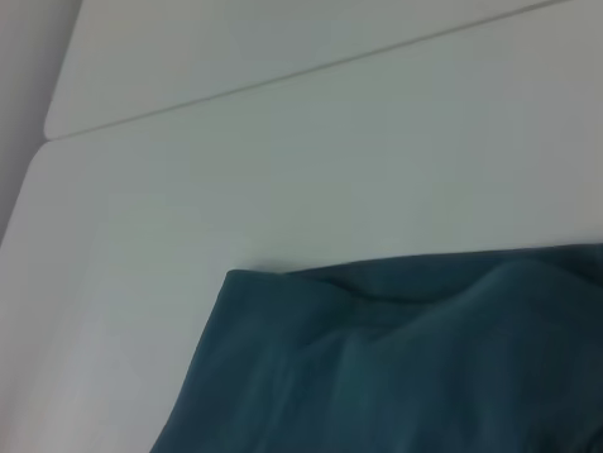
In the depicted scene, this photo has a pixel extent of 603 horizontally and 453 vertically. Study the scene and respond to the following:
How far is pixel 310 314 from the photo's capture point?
0.408 m

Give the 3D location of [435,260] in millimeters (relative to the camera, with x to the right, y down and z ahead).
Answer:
(65, 16, 377)

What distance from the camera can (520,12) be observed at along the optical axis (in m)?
0.407

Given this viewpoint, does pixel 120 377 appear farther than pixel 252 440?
Yes

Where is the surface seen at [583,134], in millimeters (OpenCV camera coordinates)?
(127, -41, 354)

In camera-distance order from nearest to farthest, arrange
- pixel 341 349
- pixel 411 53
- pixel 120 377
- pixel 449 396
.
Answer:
1. pixel 449 396
2. pixel 341 349
3. pixel 411 53
4. pixel 120 377

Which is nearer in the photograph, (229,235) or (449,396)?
(449,396)

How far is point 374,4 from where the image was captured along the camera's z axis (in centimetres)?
49.4

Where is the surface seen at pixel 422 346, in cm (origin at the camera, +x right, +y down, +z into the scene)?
(5.4, 5.4, 34.4)

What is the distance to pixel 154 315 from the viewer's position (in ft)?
1.777

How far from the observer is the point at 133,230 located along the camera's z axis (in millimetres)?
607

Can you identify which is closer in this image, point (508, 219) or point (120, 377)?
point (508, 219)

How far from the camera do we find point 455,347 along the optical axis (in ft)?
1.102

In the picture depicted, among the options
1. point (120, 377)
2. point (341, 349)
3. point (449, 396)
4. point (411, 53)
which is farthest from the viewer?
point (120, 377)

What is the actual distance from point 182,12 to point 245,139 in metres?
0.200

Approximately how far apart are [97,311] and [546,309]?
1.256ft

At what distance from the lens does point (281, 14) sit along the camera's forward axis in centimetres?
56.5

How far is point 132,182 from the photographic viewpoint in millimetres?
637

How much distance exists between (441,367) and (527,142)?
11.9cm

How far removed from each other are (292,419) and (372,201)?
0.127 m

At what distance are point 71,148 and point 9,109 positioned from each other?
154 millimetres

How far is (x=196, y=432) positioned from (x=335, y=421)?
0.334 ft

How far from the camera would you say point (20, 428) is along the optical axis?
619 mm
